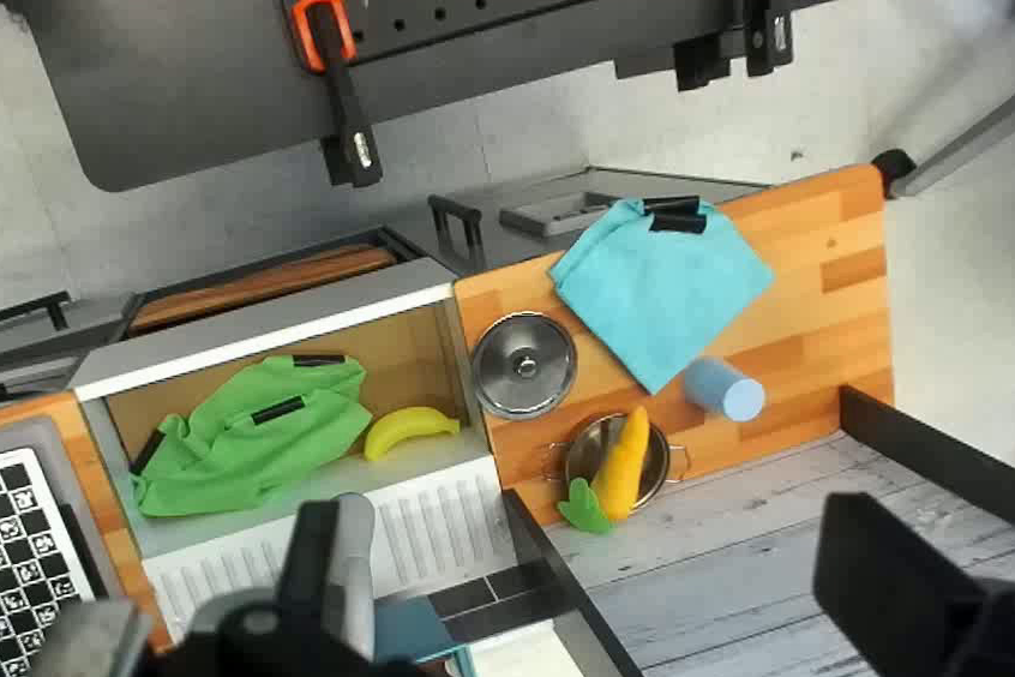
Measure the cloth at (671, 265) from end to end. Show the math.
True span ≈ 14.5 cm
Endpoints: (596, 336), (724, 216)
Span in the image = √((724 − 596)² + (336 − 216)²) = 175 px
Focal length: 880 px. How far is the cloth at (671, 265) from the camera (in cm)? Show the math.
Distance = focal length × true span ÷ span in the image = 880 × 14.5 ÷ 175 = 72.9 cm
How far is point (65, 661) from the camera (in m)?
0.103
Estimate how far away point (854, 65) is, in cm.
130.0
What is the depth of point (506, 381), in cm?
77.1
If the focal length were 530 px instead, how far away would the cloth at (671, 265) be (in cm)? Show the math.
Distance = focal length × true span ÷ span in the image = 530 × 14.5 ÷ 175 = 43.9 cm
